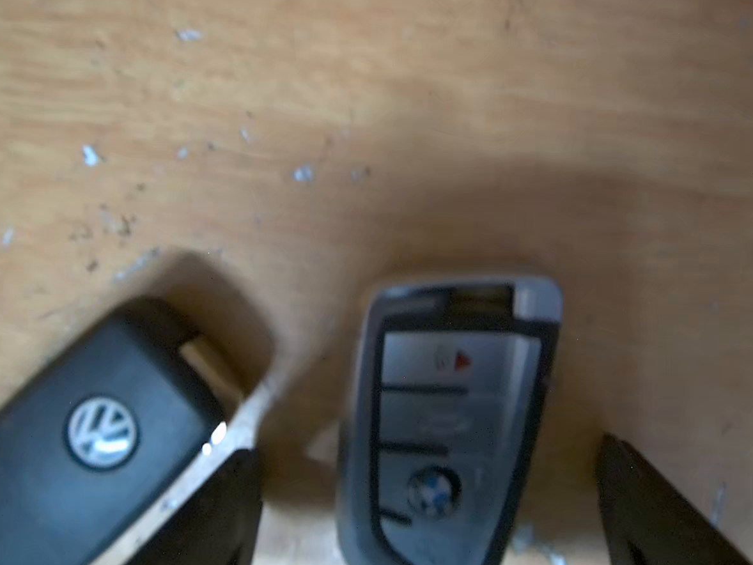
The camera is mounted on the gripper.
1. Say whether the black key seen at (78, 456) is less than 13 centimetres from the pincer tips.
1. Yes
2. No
1.
